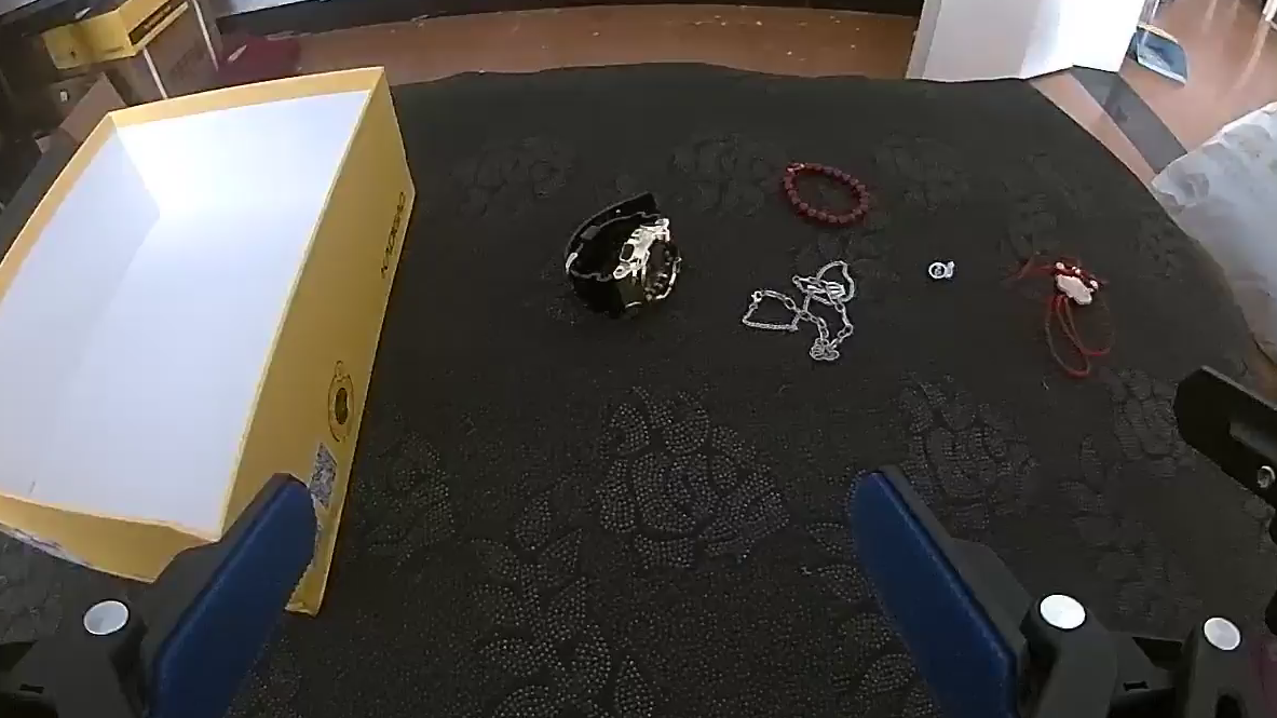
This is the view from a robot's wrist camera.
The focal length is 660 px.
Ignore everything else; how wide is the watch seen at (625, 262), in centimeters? 6.3
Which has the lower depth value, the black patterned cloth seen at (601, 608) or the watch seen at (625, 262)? black patterned cloth
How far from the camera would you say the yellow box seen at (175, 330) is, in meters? 0.394
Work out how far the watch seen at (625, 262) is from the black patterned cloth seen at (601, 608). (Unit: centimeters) 18.5
